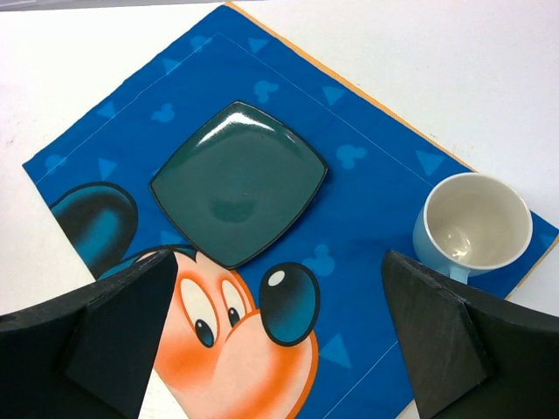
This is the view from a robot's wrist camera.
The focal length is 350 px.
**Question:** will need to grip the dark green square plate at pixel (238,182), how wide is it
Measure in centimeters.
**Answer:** 18.4

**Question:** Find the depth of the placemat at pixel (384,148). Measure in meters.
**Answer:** 0.418

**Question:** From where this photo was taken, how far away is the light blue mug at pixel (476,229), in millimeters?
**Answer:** 342

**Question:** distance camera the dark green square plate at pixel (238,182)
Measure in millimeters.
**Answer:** 427

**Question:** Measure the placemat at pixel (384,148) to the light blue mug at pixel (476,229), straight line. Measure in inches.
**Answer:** 5.5

